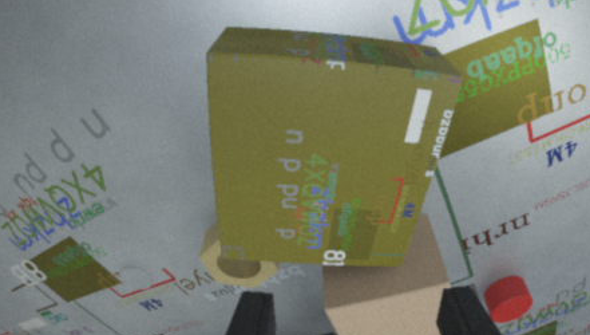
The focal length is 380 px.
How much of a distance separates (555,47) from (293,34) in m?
0.122

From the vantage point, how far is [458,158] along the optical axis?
0.182 metres

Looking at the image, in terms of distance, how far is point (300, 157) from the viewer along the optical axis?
142 millimetres

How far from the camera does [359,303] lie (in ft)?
0.567

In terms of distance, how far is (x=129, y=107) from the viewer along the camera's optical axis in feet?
0.560

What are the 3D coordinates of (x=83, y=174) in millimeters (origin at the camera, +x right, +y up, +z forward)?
(-121, -3, 195)

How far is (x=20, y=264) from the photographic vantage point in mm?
250

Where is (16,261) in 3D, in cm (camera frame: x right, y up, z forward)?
(-22.9, -7.3, 24.9)

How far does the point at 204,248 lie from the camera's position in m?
0.201

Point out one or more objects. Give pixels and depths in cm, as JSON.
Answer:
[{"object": "nut", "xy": [230, 267], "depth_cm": 21.4}, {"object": "cylinder", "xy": [507, 299], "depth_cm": 22.5}, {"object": "box", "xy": [324, 144], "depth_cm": 13.8}]

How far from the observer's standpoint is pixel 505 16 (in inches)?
5.44

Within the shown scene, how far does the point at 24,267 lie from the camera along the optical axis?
0.826ft
